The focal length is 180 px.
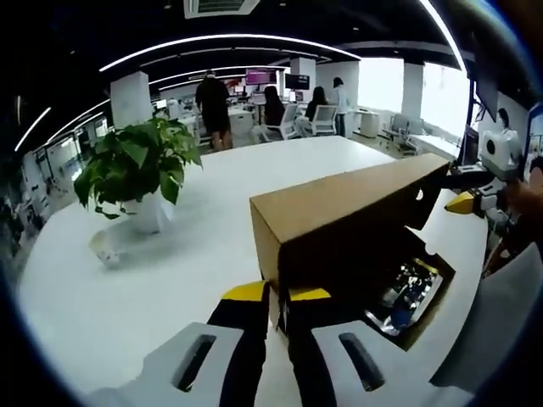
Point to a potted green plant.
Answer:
[137, 170]

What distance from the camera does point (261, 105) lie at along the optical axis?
2.921 meters

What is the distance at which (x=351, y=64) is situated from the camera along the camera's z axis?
4319mm

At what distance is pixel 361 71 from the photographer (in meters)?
4.167

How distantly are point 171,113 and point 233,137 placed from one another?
2952 mm

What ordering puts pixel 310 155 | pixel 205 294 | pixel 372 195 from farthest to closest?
pixel 310 155 → pixel 205 294 → pixel 372 195

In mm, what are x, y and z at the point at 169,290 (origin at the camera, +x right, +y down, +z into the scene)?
(-218, 178, 281)

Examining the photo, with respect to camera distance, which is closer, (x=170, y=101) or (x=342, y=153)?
(x=342, y=153)

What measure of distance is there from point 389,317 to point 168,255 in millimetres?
456

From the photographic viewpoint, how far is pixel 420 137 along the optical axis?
5.733 ft

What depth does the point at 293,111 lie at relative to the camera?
2.540 metres

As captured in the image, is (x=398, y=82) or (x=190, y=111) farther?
(x=190, y=111)

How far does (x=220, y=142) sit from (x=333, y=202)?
290.5 cm

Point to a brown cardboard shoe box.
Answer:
[428, 319]

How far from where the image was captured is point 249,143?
306.4 cm

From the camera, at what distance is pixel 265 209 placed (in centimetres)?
9.3

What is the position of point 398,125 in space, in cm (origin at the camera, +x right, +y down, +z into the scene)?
(305.9, -195.7, 348.3)

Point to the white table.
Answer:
(152,280)

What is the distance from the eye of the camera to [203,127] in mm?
2616

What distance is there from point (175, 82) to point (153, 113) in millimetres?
1557
